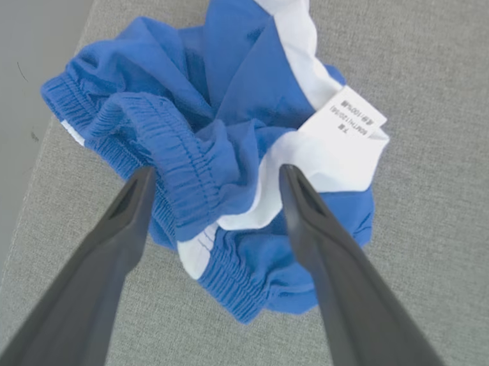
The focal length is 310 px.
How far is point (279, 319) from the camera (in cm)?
18.1
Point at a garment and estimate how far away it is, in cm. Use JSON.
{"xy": [150, 110], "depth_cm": 12.2}
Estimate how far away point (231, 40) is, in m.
0.17
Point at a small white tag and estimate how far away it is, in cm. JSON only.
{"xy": [346, 115], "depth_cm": 13.0}
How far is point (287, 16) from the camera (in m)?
0.15
